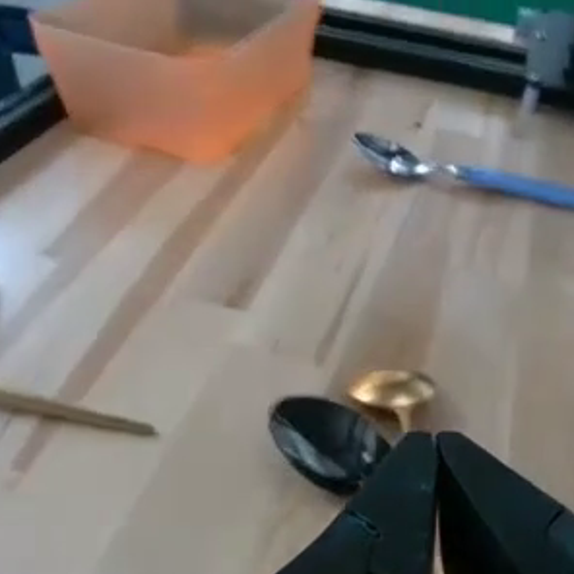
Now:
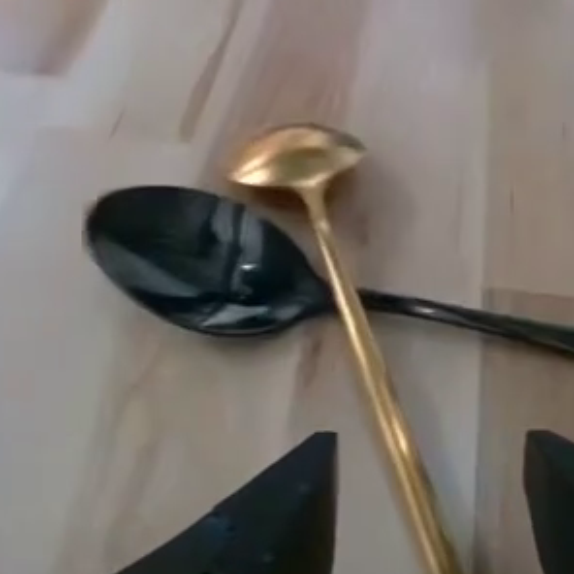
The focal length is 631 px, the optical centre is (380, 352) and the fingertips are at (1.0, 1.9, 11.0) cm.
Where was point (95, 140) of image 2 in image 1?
[261, 356]
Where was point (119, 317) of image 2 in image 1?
[272, 479]
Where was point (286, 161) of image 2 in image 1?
[386, 389]
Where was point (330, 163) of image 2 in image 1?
[415, 394]
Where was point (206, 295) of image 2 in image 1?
[349, 476]
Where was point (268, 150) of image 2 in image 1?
[375, 380]
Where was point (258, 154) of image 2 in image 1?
[368, 381]
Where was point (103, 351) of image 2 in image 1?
[261, 498]
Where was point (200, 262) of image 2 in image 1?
[345, 453]
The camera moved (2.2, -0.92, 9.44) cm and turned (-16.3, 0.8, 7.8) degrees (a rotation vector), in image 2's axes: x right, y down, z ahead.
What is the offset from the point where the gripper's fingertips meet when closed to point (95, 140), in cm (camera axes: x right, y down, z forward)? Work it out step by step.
Match in image 1: (261, 356)
Lens distortion: small
Corrected for the turn = (261, 356) rotated by (16.3, -0.8, -7.8) degrees = (236, 190)
Shift in x = 236 - 95 = 141 px
Pixels from centre = 236 - 380 = -144 px
Depth = (focal length * move right - pixels from centre * move ahead) / shift = (631 * 2.2 - (-144) * 9.44) / 141 = (1388.2 - (-1359.36)) / 141 = 2747.56 / 141 = 19.5 cm
Right of the camera = (x - centre x) * depth / focal length = (95 - 380) * 19.5 / 631 = -8.8 cm
Down from the camera = (y - centre y) * depth / focal length = (140 - 352) * 19.5 / 631 = -6.6 cm
From the fingertips = (right, down, depth) - fingertips = (-8.8, -6.6, 19.5) - (1.0, 1.9, 11.0) = (-9.8, -8.5, 8.5) cm
Would the fingertips close on that exact spot? no
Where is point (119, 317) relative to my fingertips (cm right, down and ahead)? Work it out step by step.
Match in image 1: (272, 479)
Lens distortion: small
Corrected for the turn = (272, 479) rotated by (16.3, -0.8, -7.8) degrees = (271, 312)
Shift in x = 271 - 119 = 152 px
Pixels from centre = 271 - 380 = -109 px
Depth = (focal length * move right - pixels from centre * move ahead) / shift = (631 * 2.2 - (-109) * 9.44) / 152 = (1388.2 - (-1028.96)) / 152 = 2417.16 / 152 = 15.9 cm
Right of the camera = (x - centre x) * depth / focal length = (119 - 380) * 15.9 / 631 = -6.6 cm
Down from the camera = (y - centre y) * depth / focal length = (317 - 352) * 15.9 / 631 = -0.9 cm
From the fingertips = (right, down, depth) - fingertips = (-6.6, -0.9, 15.9) - (1.0, 1.9, 11.0) = (-7.6, -2.8, 4.9) cm
Would the fingertips close on that exact spot? no
